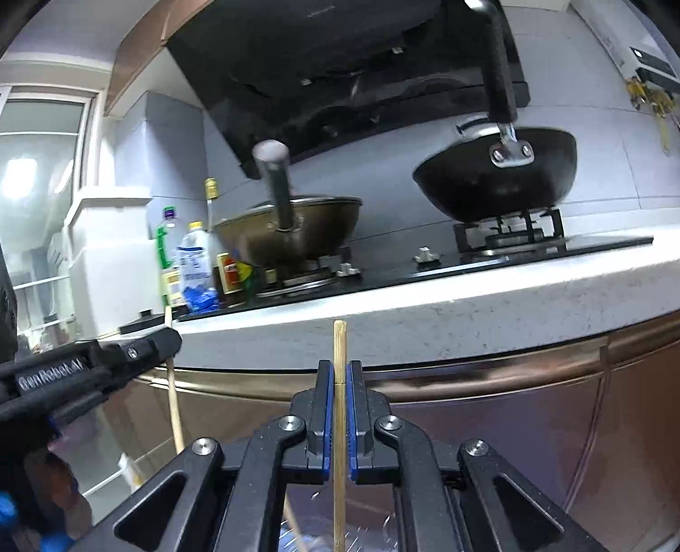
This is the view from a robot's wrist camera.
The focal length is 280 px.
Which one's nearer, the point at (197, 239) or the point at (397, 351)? the point at (397, 351)
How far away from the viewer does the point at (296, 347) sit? 21.6 cm
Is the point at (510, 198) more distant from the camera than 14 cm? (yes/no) yes
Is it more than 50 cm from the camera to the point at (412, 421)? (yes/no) no
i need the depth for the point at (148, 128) 68.7 cm
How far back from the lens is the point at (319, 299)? 26.8 cm
